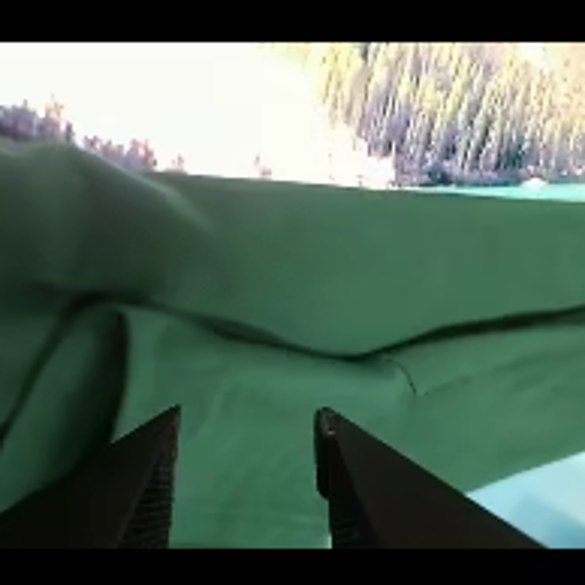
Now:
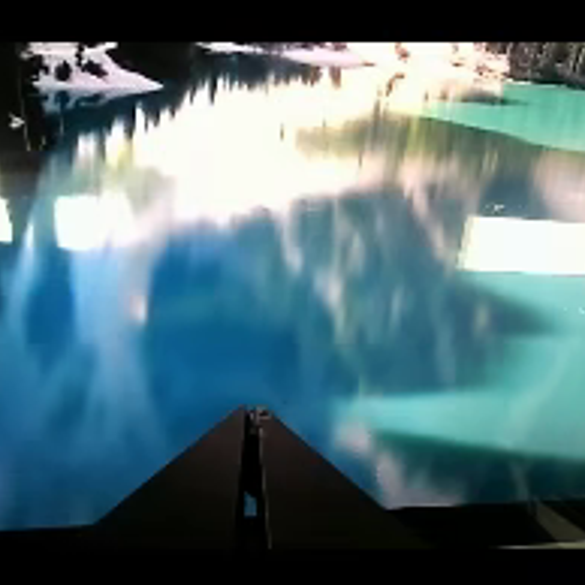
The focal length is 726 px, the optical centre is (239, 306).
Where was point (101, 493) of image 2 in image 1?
out of view
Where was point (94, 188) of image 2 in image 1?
out of view
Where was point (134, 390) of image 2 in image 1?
out of view
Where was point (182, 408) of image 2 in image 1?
out of view
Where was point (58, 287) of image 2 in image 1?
out of view
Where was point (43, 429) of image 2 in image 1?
out of view
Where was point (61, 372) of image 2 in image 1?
out of view
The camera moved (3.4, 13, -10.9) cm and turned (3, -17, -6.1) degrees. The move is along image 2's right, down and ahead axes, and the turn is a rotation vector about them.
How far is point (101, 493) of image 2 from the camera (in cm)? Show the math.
Same point in image 1: out of view, so can't triangulate
Depth by eye ≈ 51.3 cm
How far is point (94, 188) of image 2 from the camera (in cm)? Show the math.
Same point in image 1: out of view, so can't triangulate
Depth by eye ≈ 44.4 cm
